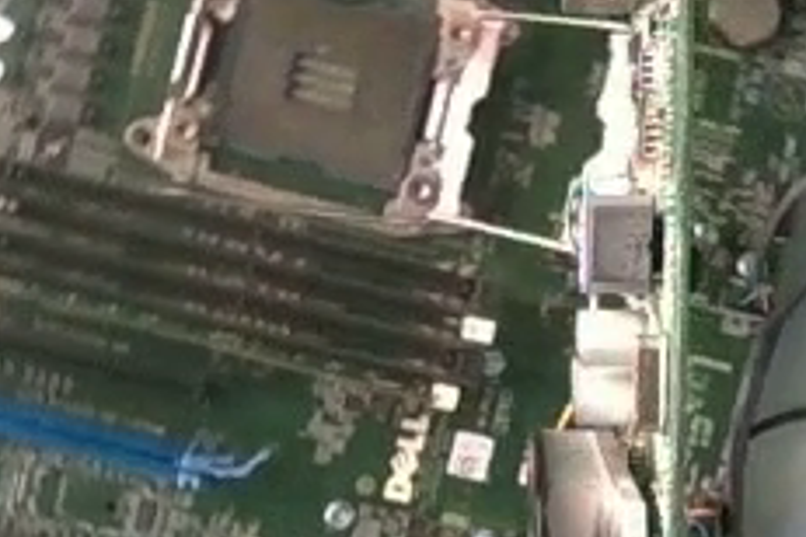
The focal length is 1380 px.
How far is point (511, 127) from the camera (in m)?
0.403
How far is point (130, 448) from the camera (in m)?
0.395
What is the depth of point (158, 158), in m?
0.397
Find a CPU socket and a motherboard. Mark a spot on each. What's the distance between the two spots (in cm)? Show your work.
CPU socket: pixel (326, 81), depth ~ 39.8 cm
Motherboard: pixel (197, 245), depth ~ 39.7 cm
Offset in the image plane ~ 6.0 cm
Depth offset = 39.8 - 39.7 = 0.1 cm
Straight-line distance = sqrt(offset in the image plane**2 + depth offset**2) = sqrt(6.0**2 + 0.1**2) = 6.0 cm
